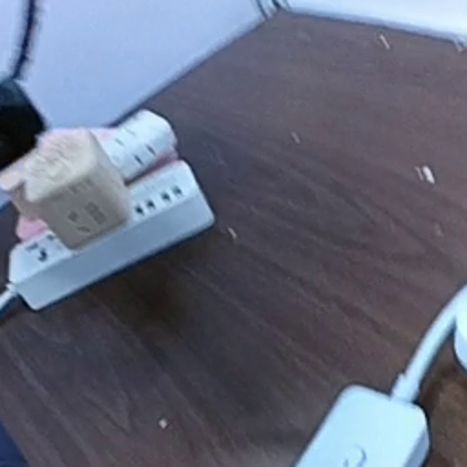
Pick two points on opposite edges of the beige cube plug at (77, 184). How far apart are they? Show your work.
True size ≈ 6.5 cm
Edge pixels: (31, 215), (110, 162)
Size in the image = √((110 - 31)² + (215 - 162)²) = 95 px
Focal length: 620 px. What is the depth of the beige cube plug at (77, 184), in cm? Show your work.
Depth = focal length · true size / size in the image = 620 · 6.5 / 95 = 42.4 cm
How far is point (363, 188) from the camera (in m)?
0.415
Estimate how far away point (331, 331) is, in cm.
34.4
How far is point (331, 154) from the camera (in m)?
0.456
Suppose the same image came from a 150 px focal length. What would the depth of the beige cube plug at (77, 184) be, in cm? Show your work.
Depth = focal length · true size / size in the image = 150 · 6.5 / 95 = 10.3 cm
